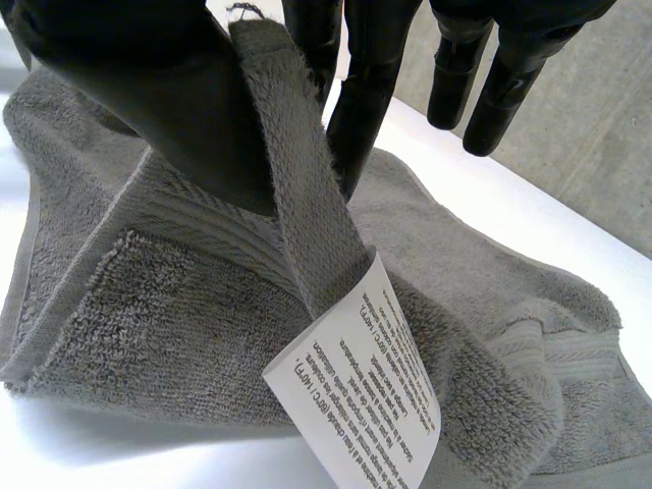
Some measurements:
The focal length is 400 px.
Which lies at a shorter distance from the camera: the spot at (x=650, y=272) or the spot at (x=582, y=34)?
the spot at (x=650, y=272)

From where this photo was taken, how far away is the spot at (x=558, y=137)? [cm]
65.7 centimetres

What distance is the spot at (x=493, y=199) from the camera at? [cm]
60.9 centimetres

